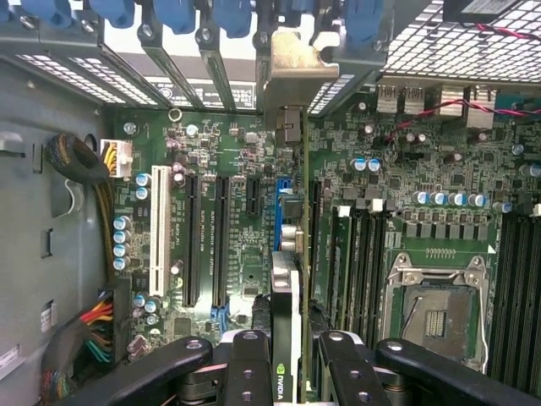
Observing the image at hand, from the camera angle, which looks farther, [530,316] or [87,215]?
[530,316]

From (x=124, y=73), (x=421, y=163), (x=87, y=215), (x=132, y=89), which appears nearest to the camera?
(x=124, y=73)

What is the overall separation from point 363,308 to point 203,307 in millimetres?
114

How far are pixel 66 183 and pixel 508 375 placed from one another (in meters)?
0.327

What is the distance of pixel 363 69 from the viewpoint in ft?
0.419

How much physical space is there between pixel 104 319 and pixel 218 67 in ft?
0.538

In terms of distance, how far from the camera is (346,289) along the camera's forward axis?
0.236 metres

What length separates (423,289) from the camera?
239mm

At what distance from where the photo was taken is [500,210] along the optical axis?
233 mm

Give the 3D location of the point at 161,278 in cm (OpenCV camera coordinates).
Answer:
(-7.1, 4.7, 22.0)

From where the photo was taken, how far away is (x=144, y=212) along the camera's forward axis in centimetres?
22.7

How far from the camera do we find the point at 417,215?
236mm

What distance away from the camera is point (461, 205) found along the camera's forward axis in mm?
236

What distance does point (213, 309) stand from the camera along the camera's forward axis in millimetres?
226

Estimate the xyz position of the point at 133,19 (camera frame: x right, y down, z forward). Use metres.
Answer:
(-0.046, -0.063, 0.110)

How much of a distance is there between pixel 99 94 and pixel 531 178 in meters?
0.294

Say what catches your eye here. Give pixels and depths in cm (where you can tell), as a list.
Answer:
- gpu [286,292]
- motherboard [212,151]: 22.8 cm

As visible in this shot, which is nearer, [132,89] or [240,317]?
[132,89]
